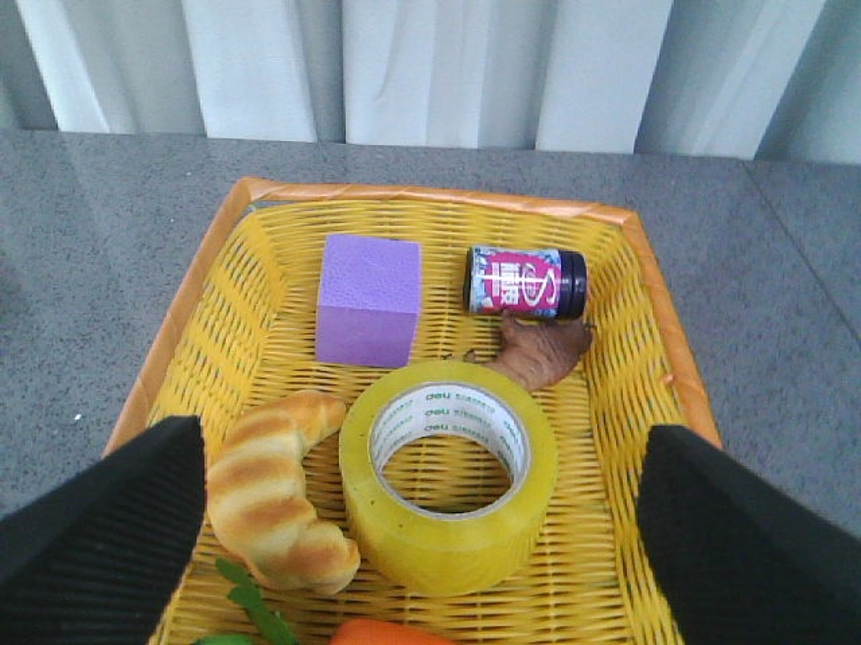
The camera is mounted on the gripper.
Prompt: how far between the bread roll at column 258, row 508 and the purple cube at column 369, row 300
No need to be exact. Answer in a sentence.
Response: From the bread roll at column 258, row 508 to the purple cube at column 369, row 300 it is 13 cm.

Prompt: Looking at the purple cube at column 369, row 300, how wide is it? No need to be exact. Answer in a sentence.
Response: A gripper closing on the purple cube at column 369, row 300 needs an opening of about 6 cm.

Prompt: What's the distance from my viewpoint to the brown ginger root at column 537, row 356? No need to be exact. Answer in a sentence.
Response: From the viewpoint of this photo, the brown ginger root at column 537, row 356 is 41 cm away.

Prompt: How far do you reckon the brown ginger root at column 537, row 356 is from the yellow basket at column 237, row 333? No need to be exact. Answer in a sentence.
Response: The segment joining the brown ginger root at column 537, row 356 and the yellow basket at column 237, row 333 has a length of 19 cm.

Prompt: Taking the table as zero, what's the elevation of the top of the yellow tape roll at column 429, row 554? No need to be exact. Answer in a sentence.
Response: Measured up from the table, the highest point of the yellow tape roll at column 429, row 554 is at 6 cm.

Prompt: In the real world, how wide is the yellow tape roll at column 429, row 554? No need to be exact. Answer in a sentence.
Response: The width across the yellow tape roll at column 429, row 554 works out to 10 cm.

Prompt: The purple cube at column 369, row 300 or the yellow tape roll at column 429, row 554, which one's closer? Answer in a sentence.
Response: The nearer to the camera, of the yellow tape roll at column 429, row 554 and the purple cube at column 369, row 300, is the yellow tape roll.

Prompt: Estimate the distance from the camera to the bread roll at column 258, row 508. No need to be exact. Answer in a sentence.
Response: The bread roll at column 258, row 508 appears at a camera distance of 32 cm.

